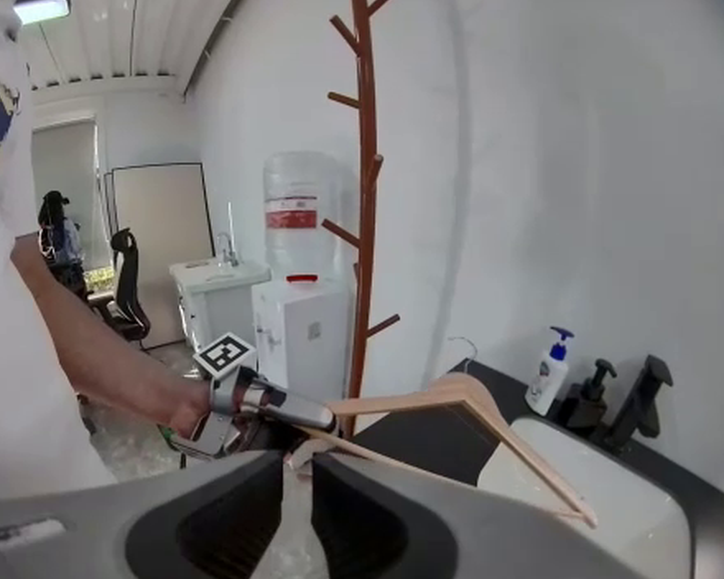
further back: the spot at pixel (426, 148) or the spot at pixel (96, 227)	spot at pixel (96, 227)
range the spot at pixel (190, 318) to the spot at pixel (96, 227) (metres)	1.87
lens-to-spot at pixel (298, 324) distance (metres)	0.80
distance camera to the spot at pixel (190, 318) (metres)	1.36
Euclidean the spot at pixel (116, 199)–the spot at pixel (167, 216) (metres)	0.53
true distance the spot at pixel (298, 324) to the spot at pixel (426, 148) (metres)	0.64
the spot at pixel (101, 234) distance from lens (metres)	1.71
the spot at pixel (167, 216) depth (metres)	1.91
